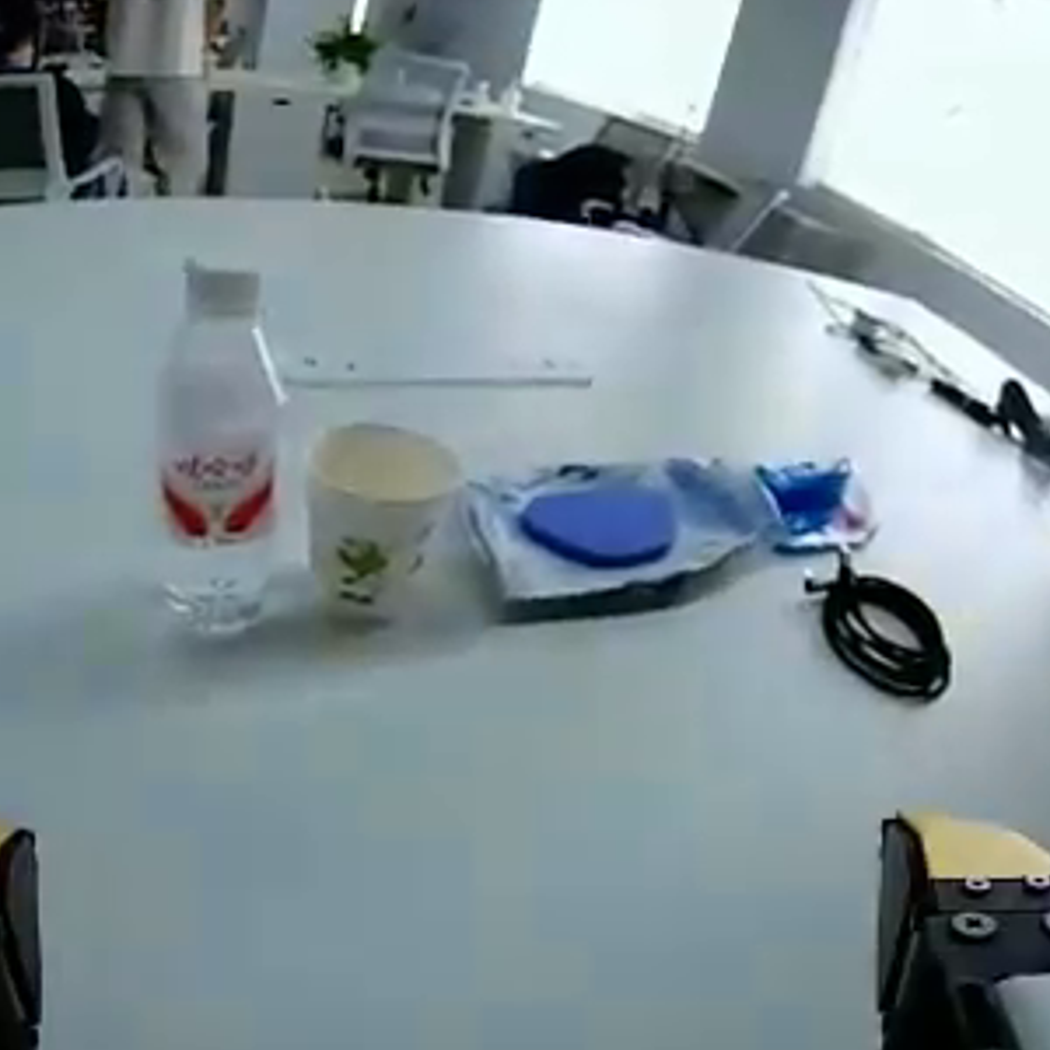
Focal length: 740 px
### The paper cup near (379, 516) from the big white table near (400, 778), distance?
Best guess: 11.6 centimeters.

### Would you mind estimating how wide the paper cup near (379, 516) is?
Looks like 6.6 centimeters.

### How far away does the paper cup near (379, 516) sit from the point where this was shot?
Depth: 33.3 centimeters.

